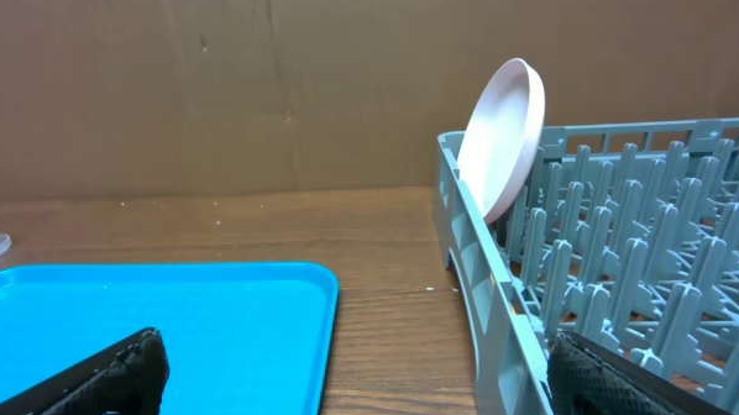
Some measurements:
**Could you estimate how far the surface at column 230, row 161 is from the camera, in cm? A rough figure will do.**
62 cm

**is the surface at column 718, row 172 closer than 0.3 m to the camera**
No

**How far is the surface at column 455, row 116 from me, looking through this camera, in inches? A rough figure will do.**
23 in

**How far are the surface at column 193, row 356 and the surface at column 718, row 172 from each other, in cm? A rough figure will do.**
62 cm

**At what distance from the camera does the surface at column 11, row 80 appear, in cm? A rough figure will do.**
57 cm

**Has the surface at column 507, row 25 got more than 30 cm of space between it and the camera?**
Yes

